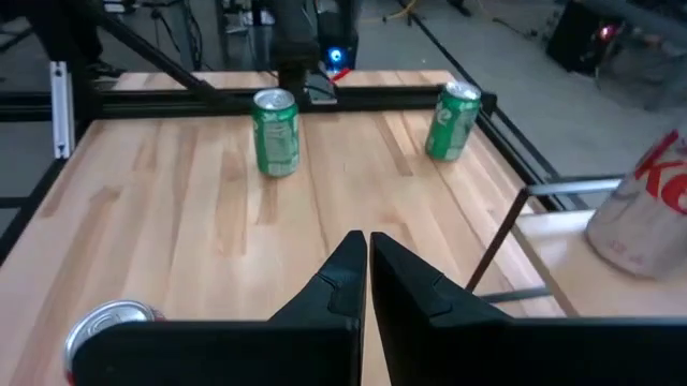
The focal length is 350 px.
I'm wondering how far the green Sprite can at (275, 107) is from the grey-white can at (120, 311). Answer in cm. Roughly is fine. ~30 cm
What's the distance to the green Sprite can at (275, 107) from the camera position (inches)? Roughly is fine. ~18 in
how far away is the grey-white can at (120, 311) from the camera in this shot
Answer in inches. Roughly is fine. ~10 in
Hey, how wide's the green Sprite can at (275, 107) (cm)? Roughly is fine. ~6 cm
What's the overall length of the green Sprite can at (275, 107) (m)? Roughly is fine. ~0.13 m
